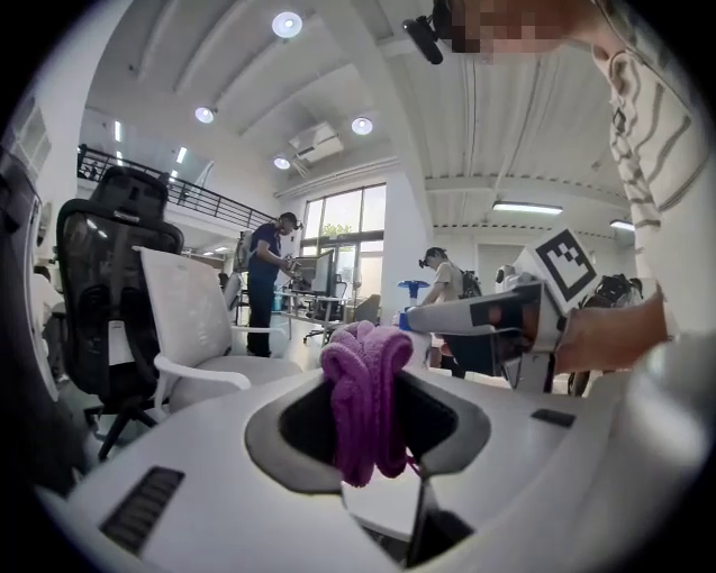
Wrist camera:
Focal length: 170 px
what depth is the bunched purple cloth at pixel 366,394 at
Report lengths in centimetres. approx. 7.5 centimetres
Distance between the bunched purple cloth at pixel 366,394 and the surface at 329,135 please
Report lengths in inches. approx. 220.2 inches
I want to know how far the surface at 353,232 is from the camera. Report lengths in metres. approx. 5.141 metres
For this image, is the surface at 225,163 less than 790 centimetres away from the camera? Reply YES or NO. YES
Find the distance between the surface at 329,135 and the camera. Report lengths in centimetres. approx. 369.7 centimetres
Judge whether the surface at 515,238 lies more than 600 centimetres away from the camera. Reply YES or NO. NO
